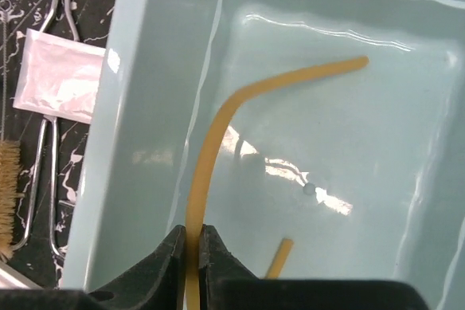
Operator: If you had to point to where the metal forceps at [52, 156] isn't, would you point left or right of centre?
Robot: right
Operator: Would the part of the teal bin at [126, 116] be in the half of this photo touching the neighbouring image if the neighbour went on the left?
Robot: yes
